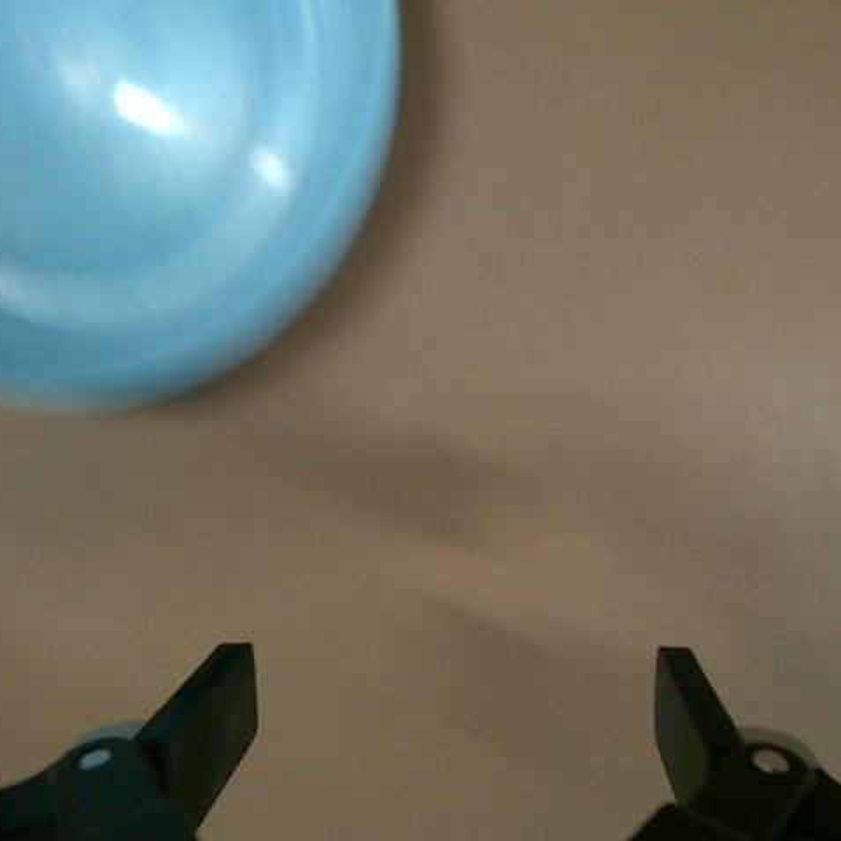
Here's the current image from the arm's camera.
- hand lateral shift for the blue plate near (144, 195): 98 millimetres to the left
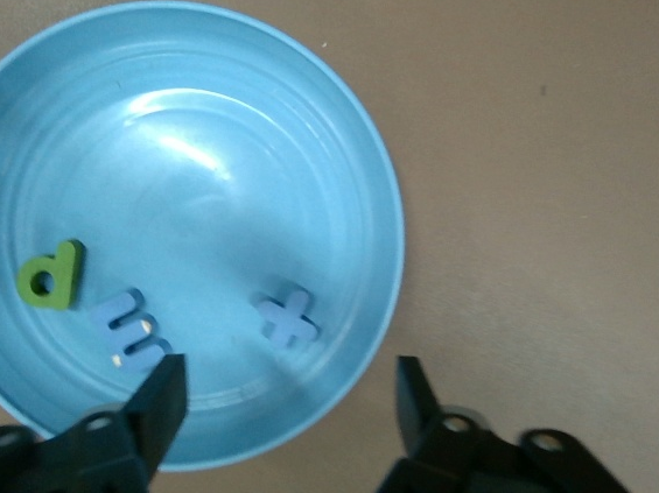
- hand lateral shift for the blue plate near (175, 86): 55 millimetres to the left
